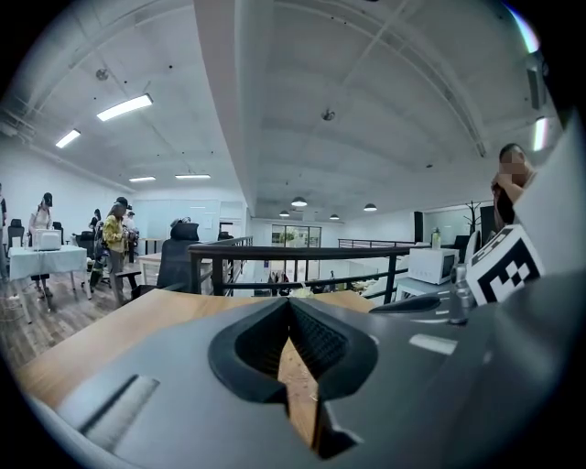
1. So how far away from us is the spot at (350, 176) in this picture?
17.6 ft
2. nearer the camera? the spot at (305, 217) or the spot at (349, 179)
the spot at (349, 179)
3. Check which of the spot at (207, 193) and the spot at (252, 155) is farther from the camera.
the spot at (207, 193)
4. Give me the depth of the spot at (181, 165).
13.9 ft
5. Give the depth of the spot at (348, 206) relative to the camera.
25.1 ft
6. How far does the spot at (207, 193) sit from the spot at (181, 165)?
5.1 ft
